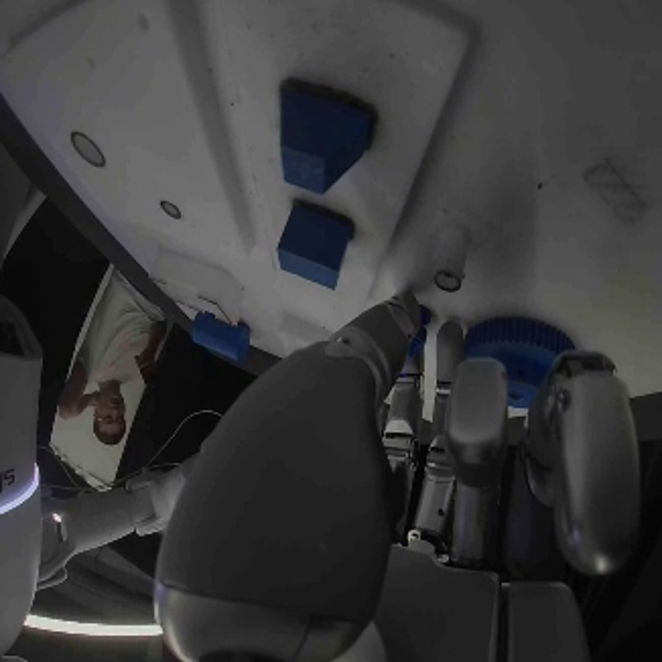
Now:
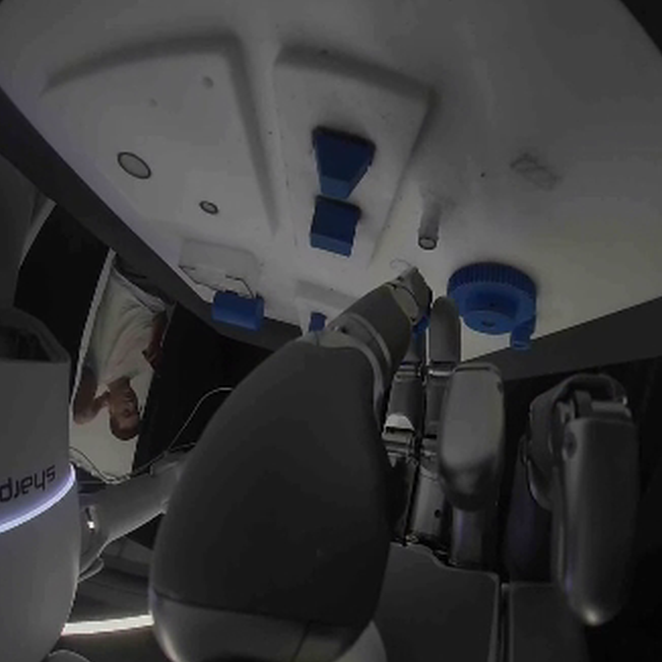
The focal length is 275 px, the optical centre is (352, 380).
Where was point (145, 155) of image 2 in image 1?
[95, 136]
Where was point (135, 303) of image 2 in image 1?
[133, 307]
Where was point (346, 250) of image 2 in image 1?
[333, 281]
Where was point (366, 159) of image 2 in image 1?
[360, 134]
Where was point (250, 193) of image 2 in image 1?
[212, 192]
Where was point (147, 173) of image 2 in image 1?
[101, 160]
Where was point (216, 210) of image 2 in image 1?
[178, 213]
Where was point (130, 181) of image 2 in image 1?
[88, 170]
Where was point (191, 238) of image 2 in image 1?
[165, 247]
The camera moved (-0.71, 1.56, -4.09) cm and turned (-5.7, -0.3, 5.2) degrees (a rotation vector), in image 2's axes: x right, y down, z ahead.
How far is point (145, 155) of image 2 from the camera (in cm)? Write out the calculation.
Same point in image 1: (95, 136)
Lens distortion: too large to triangulate
Estimated depth ≈ 10.1 cm
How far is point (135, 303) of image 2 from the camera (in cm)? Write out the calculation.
Same point in image 1: (133, 307)
Lens distortion: too large to triangulate
Estimated depth ≈ 107.1 cm
